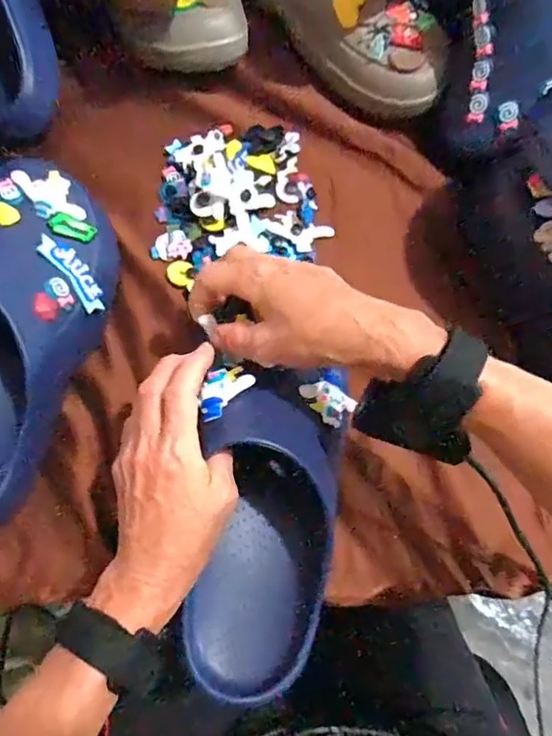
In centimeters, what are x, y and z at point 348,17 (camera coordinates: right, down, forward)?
(6.1, -30.4, 50.5)

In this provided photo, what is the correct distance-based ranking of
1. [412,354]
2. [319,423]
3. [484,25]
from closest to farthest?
[412,354]
[319,423]
[484,25]

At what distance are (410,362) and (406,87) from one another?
12.65 inches

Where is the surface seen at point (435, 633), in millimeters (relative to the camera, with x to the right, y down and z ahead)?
(148, 249, 496)

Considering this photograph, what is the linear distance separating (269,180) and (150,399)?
270 millimetres

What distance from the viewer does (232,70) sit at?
54.4 centimetres

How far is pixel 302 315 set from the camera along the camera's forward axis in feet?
1.04

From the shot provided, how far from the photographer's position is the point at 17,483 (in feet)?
1.28

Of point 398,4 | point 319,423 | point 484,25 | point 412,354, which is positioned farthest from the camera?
point 398,4

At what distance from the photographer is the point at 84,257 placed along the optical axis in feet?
1.35

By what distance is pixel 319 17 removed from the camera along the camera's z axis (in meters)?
0.52

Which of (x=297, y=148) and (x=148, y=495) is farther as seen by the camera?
(x=297, y=148)

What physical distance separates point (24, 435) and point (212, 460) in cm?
16.9

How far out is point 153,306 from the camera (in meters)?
0.46

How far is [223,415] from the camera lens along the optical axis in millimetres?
347

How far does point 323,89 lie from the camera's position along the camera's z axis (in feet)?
1.77

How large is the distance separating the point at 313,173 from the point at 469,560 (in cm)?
36.3

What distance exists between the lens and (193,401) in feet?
1.05

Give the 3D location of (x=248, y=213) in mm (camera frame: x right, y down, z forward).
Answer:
(-25, -134, 487)

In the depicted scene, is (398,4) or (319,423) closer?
(319,423)

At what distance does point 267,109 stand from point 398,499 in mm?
378
